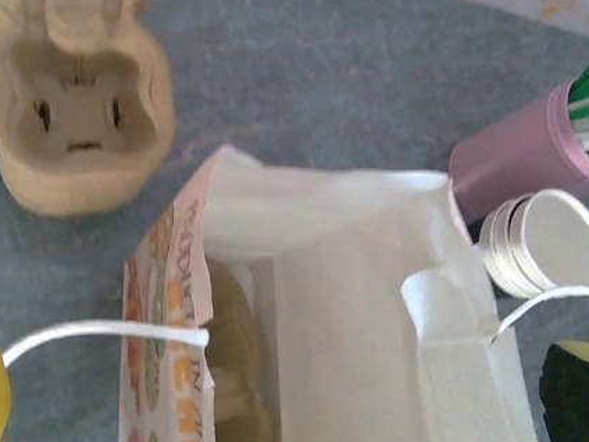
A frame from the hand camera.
**Is the bag seen at [354, 293] leftward or rightward of the gripper? Use a full sentence.**
Compared with the jaws, the bag seen at [354, 293] is off to the right.

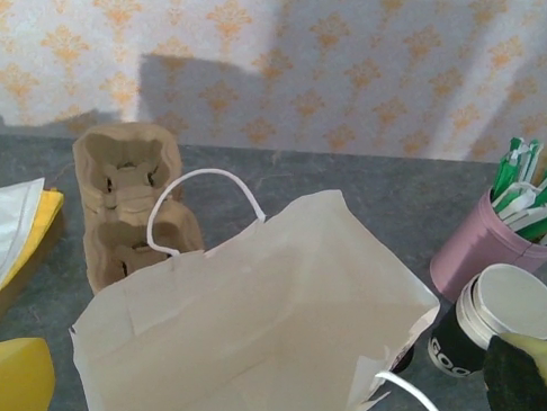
**Is the brown pulp tray seen at [128, 206] leftward or rightward of the gripper? Use a full sentence.**
Compared with the jaws, the brown pulp tray seen at [128, 206] is off to the left.

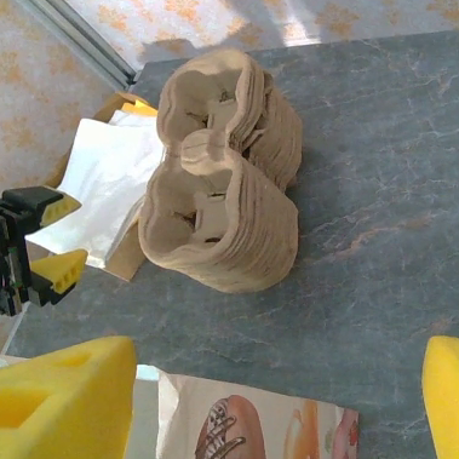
**Is the open bag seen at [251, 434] leftward or rightward of the gripper? Use a full sentence.**
Compared with the jaws, the open bag is off to the left.

